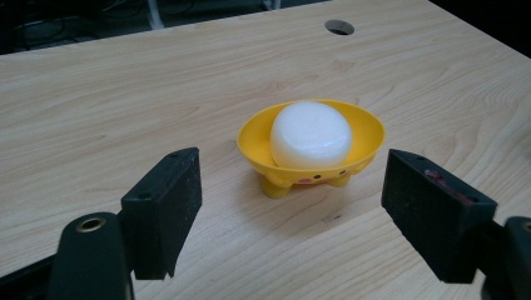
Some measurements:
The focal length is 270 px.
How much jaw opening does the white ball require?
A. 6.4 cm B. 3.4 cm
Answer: A
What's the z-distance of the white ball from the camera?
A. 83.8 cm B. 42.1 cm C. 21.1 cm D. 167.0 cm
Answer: C
